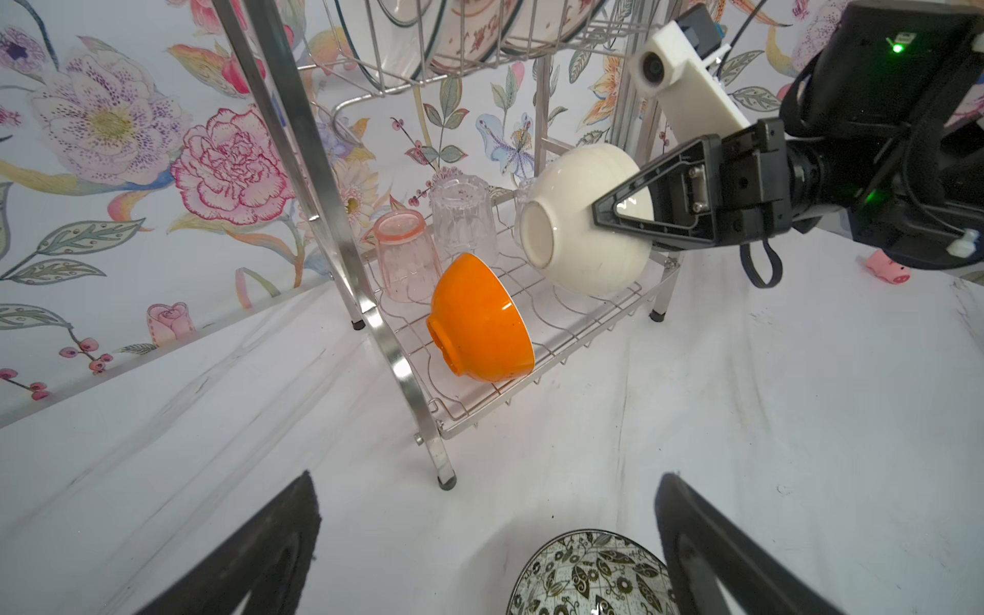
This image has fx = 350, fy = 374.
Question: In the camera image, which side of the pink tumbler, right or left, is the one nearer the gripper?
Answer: right

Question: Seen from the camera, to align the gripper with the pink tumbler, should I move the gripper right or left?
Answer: left

